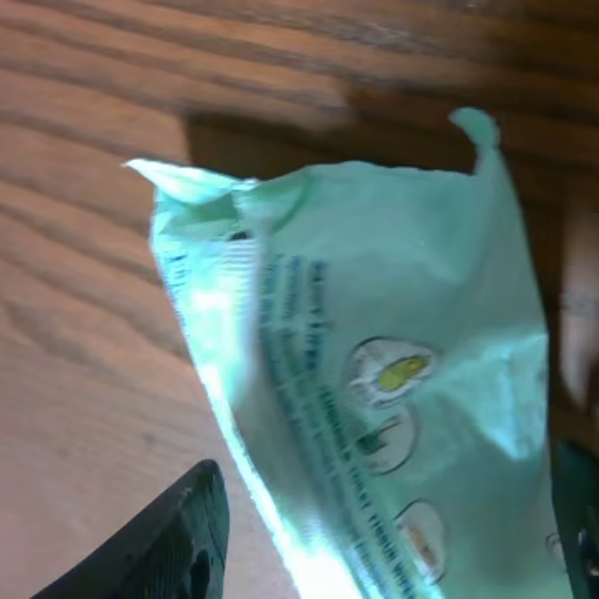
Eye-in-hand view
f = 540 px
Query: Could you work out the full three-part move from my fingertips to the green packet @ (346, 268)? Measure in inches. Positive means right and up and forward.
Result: (-0.1, +1.7, +0.0)
